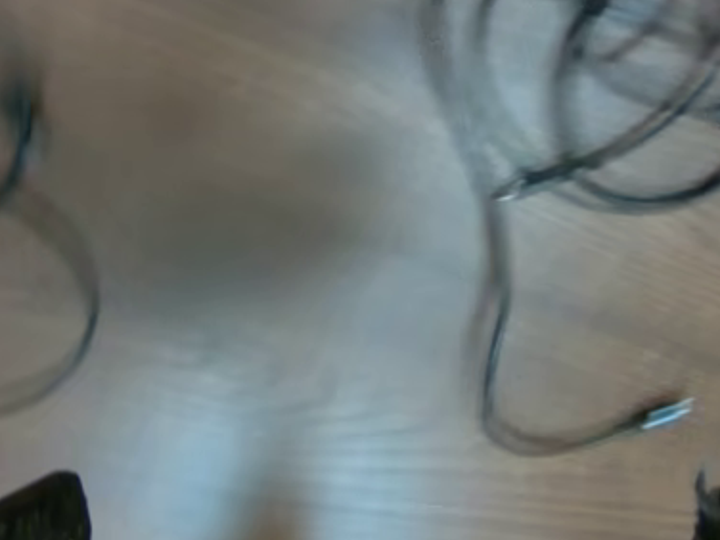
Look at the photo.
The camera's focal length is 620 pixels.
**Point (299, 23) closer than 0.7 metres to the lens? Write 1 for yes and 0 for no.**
1

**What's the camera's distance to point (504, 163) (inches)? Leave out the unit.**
12.8

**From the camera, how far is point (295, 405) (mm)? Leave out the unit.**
356

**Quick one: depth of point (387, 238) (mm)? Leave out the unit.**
332

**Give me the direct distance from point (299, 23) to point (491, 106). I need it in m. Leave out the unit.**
0.102

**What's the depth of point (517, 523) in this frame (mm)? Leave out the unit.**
382

